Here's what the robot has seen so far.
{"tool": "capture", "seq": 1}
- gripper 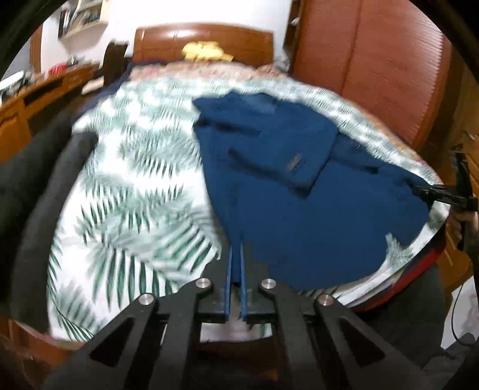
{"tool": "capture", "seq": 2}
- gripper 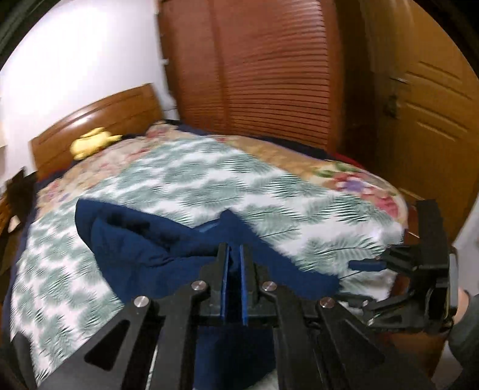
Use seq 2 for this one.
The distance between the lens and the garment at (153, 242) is 15cm.
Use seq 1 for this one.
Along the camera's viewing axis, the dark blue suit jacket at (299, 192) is 24cm out.
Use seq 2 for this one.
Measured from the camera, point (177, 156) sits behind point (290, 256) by 48cm.
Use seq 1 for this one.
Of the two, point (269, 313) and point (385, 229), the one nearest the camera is point (269, 313).
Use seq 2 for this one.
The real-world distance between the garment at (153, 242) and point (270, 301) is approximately 12cm.
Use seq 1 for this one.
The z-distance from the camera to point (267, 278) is 8cm.
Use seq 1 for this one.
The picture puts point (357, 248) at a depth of 18cm.
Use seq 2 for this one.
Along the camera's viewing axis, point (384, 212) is 34cm out.
